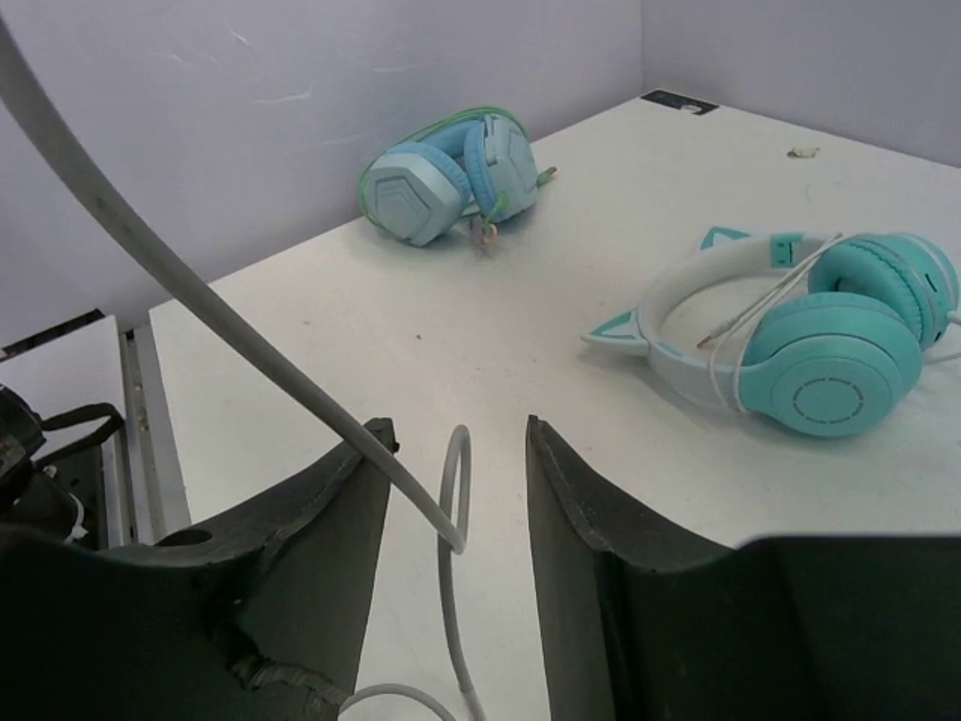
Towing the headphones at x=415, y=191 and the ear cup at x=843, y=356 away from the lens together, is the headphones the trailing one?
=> No.
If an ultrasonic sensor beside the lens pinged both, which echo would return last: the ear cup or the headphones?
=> The headphones.
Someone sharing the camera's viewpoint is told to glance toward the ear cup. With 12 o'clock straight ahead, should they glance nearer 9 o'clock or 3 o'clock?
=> 3 o'clock.
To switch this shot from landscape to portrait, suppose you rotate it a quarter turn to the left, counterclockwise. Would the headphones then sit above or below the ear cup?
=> Below.
